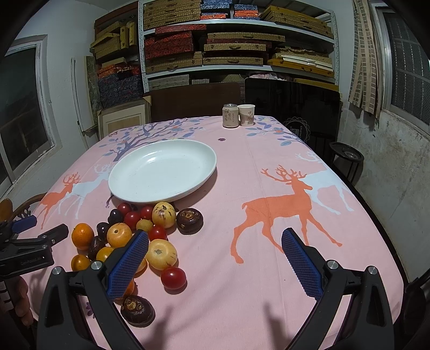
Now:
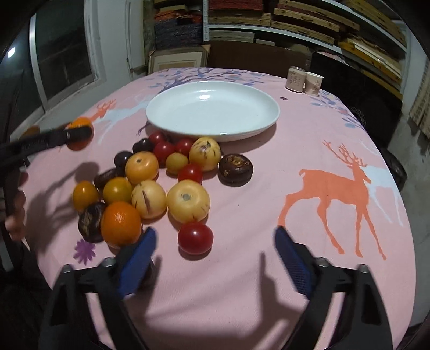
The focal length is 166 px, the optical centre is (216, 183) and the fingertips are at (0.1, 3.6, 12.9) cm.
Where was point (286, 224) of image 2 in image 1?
[237, 251]
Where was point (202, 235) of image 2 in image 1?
[177, 274]
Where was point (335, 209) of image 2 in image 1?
[279, 225]
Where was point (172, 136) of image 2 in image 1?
[135, 204]
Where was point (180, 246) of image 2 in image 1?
[164, 286]
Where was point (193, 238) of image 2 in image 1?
[171, 277]
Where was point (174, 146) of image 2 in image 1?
[139, 214]
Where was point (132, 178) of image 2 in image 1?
[115, 245]
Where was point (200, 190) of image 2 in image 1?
[166, 244]
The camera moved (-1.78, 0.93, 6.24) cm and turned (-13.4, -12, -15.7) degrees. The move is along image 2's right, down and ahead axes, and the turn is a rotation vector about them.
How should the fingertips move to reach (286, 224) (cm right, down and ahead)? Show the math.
Match in image 1: (237, 251)
Lens distortion: too large to triangulate
Depth: about 16.1 cm
Right of the camera: about 7.4 cm
Down from the camera: about 4.3 cm
Offset = (right, down, depth) - fingertips = (7.4, 4.3, 16.1) - (0.1, 3.6, 12.9) = (7.3, 0.7, 3.2) cm
If I closed now, would that point be between the fingertips? no
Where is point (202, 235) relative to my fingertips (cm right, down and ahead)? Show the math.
Match in image 1: (177, 274)
Lens distortion: too large to triangulate
Depth: about 13.1 cm
Right of the camera = (x - centre x) * depth / focal length = (202 - 216) * 13.1 / 166 = -1.1 cm
Down from the camera = (y - centre y) * depth / focal length = (235 - 183) * 13.1 / 166 = 4.1 cm
Offset = (right, down, depth) - fingertips = (-1.1, 4.1, 13.1) - (0.1, 3.6, 12.9) = (-1.2, 0.5, 0.2) cm
If I closed now, would that point be between the fingertips? yes
